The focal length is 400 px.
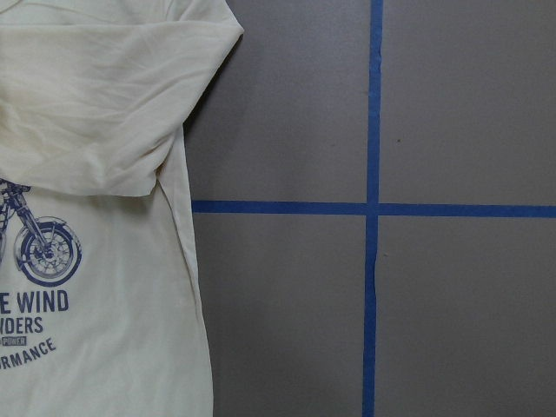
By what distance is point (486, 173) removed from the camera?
33.6 centimetres

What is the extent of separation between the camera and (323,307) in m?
0.33

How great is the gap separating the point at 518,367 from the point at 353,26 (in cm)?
31.6

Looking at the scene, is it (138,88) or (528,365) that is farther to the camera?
(528,365)

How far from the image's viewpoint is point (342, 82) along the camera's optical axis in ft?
1.09

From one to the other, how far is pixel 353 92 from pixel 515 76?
0.457ft

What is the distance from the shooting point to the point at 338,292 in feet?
1.08

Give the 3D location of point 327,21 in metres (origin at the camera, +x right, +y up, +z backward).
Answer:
(0.040, 0.154, -0.332)

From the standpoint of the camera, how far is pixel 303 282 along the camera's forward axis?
1.081 feet

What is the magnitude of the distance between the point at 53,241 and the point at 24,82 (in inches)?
5.01

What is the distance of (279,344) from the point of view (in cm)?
32.8

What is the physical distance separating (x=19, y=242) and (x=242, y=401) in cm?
22.0

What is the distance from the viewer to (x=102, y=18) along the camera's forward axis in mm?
323

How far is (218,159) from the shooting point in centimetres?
32.7

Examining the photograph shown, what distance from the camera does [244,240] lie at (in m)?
0.33

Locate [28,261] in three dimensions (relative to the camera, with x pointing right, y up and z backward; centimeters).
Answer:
(-20.0, -4.4, -32.0)

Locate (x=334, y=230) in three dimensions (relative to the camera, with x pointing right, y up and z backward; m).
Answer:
(0.045, -0.019, -0.331)

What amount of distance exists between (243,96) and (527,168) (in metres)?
0.25

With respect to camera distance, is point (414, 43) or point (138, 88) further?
point (414, 43)

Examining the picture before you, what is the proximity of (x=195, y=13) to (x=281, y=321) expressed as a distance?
257 millimetres
